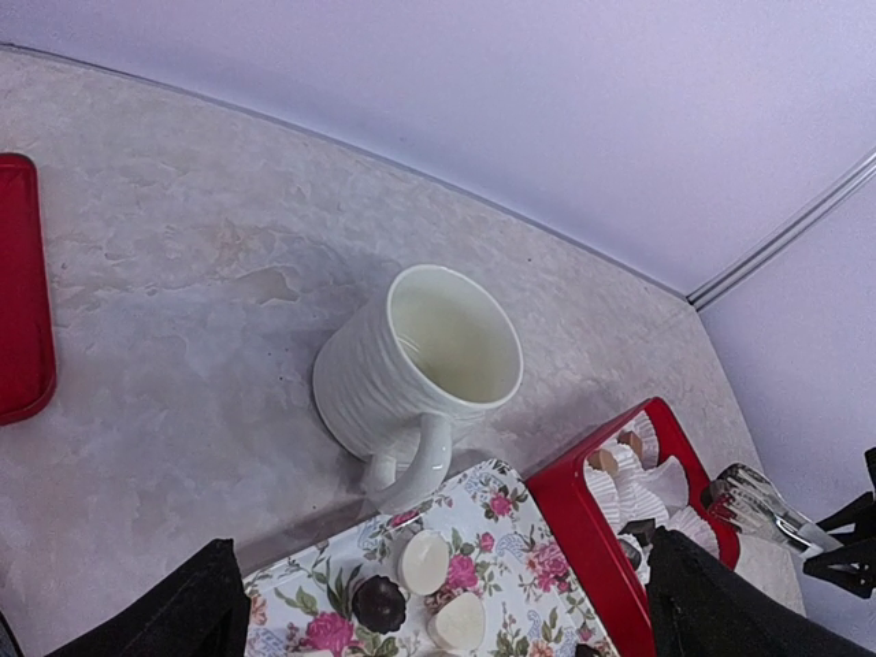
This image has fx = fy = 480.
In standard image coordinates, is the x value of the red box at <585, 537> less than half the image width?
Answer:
no
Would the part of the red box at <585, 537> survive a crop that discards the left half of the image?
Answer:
yes
